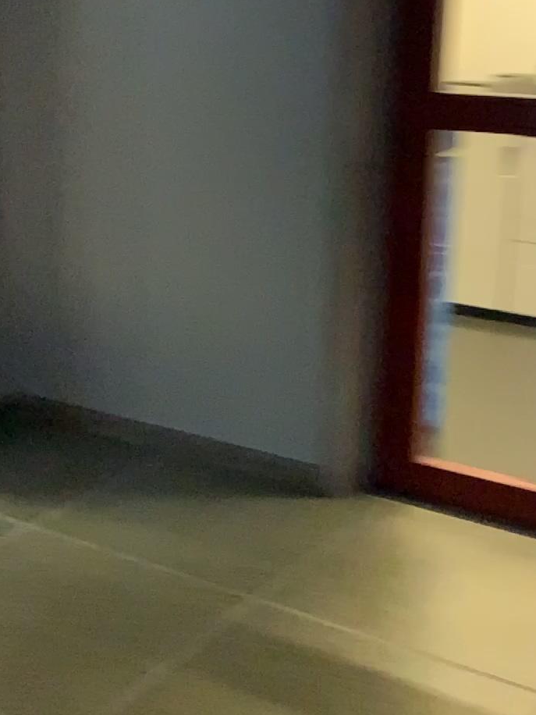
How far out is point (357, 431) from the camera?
11.3 ft

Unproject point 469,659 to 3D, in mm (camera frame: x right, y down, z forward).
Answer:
(430, 646, 2648)

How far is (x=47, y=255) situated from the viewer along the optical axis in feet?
12.8

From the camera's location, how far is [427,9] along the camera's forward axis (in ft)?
10.3

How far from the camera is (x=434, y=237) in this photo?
129 inches

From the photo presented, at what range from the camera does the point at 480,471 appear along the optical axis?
3354 mm

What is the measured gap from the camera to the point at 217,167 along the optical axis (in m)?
3.47

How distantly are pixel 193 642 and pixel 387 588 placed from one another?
0.51 meters

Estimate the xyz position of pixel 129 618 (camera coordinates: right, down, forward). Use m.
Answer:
(-0.31, 0.59, 2.80)

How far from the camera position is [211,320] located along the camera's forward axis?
3613 mm

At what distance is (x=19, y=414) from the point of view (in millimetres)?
3998

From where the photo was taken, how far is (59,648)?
8.77 feet

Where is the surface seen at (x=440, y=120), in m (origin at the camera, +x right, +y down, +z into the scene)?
(0.44, -0.60, 3.18)
